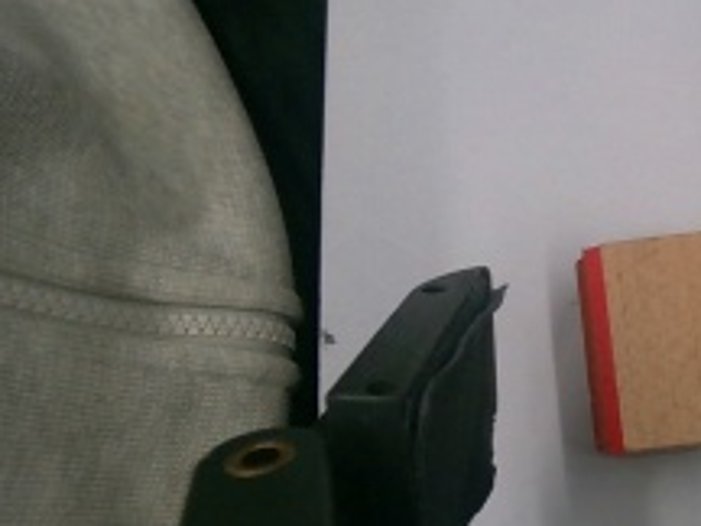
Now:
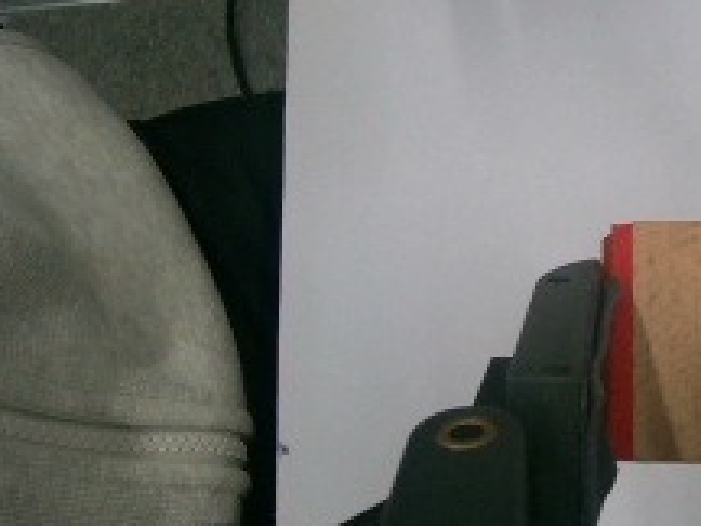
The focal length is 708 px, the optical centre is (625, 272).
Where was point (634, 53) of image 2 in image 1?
out of view
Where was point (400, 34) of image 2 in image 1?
out of view
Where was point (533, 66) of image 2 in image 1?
out of view
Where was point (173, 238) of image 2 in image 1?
[207, 81]
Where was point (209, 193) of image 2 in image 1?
[251, 32]
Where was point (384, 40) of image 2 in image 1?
out of view
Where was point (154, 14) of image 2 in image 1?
out of view
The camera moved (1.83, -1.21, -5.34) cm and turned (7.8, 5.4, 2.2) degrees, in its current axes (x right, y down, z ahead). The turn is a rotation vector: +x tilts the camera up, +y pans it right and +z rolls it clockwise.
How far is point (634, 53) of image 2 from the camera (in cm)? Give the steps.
In image 1: out of view, so can't triangulate
Estimated depth ≈ 23.7 cm
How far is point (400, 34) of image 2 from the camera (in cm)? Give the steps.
In image 1: out of view, so can't triangulate
Estimated depth ≈ 23.9 cm
